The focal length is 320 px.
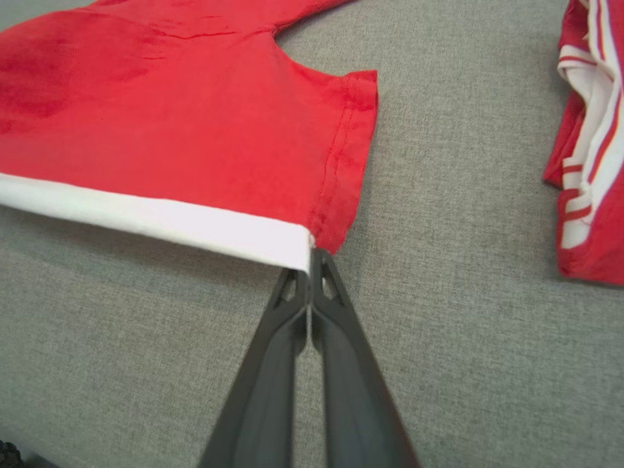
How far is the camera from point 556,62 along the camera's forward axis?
19.2 centimetres

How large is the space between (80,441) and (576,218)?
246mm

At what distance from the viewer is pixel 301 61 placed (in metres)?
0.22

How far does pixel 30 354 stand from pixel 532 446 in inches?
9.84

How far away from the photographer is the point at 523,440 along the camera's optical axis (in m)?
0.12

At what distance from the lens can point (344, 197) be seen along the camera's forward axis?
0.537 feet

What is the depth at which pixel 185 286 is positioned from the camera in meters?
0.17

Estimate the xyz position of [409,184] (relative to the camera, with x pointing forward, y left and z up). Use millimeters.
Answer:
(168, -50, 25)

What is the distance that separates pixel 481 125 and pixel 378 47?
0.294 feet

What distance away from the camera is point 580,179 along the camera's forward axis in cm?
14.1

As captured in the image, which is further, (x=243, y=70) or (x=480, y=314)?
(x=243, y=70)

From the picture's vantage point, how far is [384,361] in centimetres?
14.1

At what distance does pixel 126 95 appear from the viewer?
0.23m

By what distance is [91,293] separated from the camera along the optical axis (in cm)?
17.6

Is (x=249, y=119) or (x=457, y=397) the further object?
(x=249, y=119)

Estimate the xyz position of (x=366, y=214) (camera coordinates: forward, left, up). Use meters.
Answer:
(0.165, -0.028, 0.010)

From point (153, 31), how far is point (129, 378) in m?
0.27

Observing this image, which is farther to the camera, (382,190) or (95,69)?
(95,69)

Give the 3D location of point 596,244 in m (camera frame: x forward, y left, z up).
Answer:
(0.125, -0.110, -0.004)

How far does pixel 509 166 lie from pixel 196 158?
17.4 centimetres
